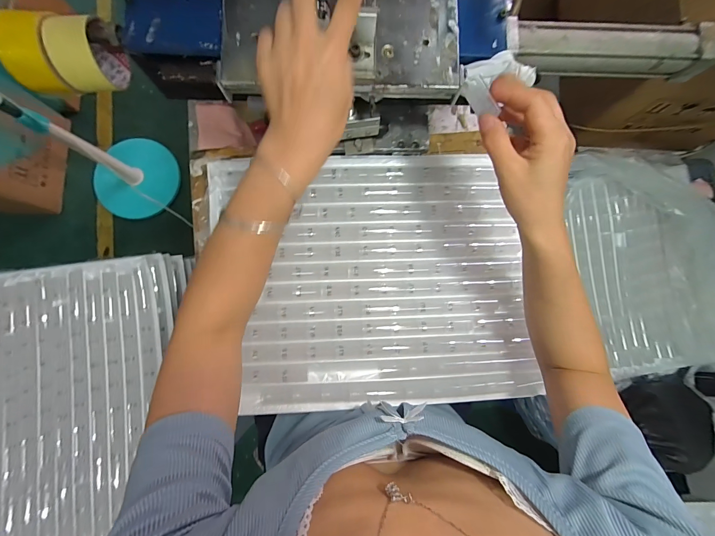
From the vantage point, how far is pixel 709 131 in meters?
0.754

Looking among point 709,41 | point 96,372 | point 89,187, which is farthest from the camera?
point 89,187

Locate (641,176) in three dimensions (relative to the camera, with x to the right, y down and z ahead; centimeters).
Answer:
(59.5, -19.0, 65.3)

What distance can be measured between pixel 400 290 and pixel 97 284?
0.511 metres

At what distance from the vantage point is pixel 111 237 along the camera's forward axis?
3.469 ft

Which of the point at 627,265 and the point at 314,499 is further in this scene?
the point at 627,265

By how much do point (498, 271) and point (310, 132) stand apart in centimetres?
32.7

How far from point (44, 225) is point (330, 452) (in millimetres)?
1350

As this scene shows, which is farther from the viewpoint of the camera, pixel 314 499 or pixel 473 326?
pixel 473 326

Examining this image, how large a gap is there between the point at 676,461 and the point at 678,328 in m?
0.300

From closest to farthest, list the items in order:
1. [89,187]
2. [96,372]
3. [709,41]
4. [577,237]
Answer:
[709,41] → [96,372] → [577,237] → [89,187]

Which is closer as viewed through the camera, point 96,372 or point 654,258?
point 96,372

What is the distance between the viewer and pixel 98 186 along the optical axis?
103.7 cm

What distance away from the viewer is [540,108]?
23.8 cm

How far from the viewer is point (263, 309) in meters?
0.411

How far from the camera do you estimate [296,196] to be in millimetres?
255

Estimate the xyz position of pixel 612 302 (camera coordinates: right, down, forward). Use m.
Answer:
(0.572, 0.077, 0.699)

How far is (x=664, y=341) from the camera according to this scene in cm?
70.1

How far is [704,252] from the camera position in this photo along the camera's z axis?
0.643m

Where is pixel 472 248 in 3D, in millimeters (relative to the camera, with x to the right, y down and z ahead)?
(163, -28, 442)

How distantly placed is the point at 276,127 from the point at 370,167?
0.708 feet

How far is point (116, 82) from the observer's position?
1.444ft
